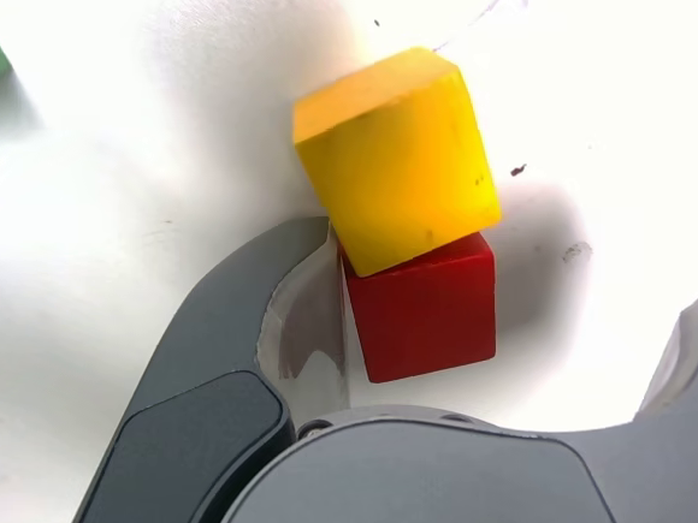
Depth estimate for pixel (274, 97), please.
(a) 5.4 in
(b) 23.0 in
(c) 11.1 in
a
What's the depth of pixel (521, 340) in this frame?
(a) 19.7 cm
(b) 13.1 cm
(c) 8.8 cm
a
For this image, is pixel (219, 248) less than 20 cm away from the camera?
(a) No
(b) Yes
b
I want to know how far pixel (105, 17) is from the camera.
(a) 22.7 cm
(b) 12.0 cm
b
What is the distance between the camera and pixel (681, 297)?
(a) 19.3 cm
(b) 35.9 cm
a
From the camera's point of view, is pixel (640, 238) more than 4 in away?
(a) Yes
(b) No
a
